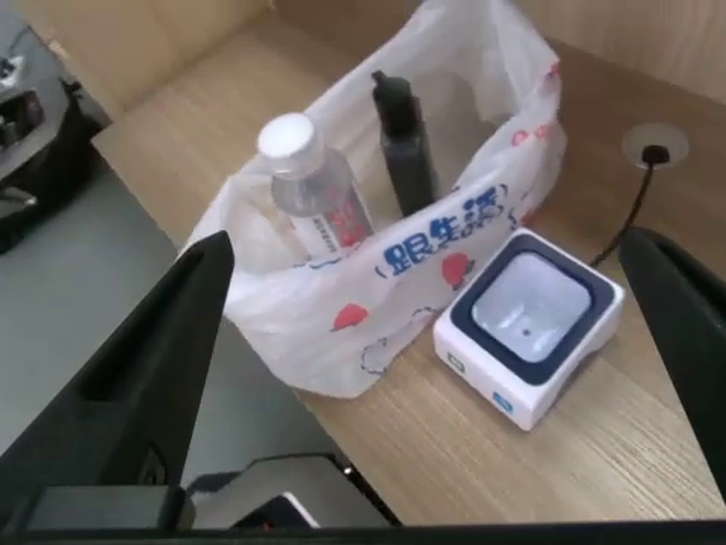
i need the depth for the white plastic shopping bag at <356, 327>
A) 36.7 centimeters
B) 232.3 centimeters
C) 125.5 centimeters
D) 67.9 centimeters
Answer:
A) 36.7 centimeters
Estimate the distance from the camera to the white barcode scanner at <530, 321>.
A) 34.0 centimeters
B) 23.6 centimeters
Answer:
A) 34.0 centimeters
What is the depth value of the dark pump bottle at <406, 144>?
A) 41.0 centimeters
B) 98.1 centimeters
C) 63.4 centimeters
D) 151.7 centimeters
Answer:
A) 41.0 centimeters
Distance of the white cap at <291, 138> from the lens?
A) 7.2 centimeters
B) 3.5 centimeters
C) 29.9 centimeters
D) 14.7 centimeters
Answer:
C) 29.9 centimeters
